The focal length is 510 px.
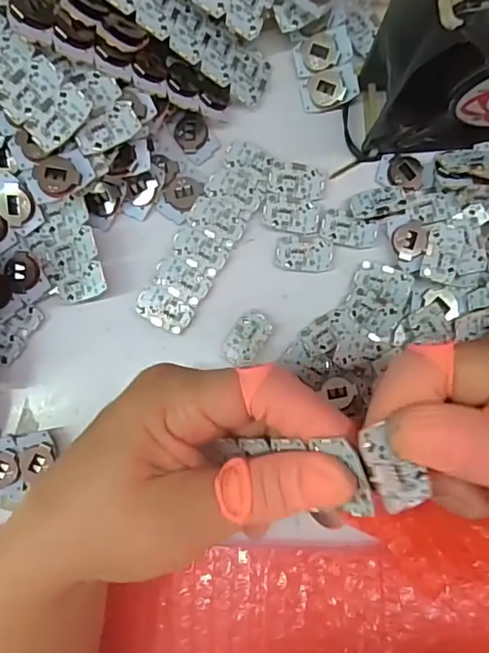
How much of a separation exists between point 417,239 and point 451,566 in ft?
0.553

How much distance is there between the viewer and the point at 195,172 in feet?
0.931

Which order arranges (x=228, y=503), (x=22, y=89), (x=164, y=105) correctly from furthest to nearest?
(x=164, y=105)
(x=22, y=89)
(x=228, y=503)

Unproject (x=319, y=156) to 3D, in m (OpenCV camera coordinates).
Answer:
(0.041, -0.092, 0.286)

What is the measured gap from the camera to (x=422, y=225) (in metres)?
0.272

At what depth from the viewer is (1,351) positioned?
0.274 metres

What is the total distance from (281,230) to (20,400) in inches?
6.64

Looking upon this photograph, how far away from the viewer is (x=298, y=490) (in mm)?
164

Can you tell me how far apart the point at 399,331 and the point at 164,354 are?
127 mm

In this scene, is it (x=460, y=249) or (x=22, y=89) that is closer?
(x=22, y=89)

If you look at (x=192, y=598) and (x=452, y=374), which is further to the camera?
(x=192, y=598)

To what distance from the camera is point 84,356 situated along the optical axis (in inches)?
10.94

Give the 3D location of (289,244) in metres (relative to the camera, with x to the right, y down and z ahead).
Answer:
(0.024, -0.043, 0.278)

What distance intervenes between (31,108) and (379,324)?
19.5 centimetres

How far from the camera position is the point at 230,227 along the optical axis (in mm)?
279

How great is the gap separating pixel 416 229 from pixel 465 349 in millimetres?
120

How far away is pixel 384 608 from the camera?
0.246 m

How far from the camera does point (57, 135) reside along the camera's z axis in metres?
0.235

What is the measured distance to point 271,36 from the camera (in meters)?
0.285

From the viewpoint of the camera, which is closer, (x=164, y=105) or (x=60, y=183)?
(x=60, y=183)

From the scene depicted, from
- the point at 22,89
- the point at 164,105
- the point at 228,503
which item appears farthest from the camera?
the point at 164,105

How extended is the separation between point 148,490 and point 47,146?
159mm

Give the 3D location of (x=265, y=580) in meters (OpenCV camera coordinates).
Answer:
(0.011, 0.129, 0.251)
